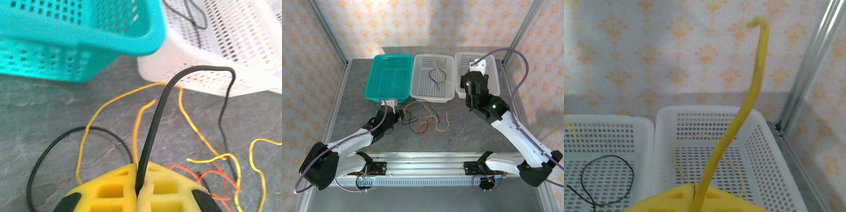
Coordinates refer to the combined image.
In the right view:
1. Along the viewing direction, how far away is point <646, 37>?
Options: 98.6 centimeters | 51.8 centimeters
51.8 centimeters
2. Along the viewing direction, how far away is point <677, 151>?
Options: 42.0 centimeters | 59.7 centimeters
59.7 centimeters
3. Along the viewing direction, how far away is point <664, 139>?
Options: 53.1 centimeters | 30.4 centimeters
53.1 centimeters
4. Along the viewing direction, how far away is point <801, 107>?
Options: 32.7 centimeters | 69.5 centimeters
69.5 centimeters
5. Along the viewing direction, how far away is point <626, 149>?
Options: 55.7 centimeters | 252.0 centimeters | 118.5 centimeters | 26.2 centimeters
55.7 centimeters
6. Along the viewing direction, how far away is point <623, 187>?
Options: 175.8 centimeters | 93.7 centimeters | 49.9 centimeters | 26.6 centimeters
49.9 centimeters
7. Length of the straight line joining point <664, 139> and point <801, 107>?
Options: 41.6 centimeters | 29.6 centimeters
41.6 centimeters
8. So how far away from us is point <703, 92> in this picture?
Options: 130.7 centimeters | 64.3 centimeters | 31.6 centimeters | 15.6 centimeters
64.3 centimeters
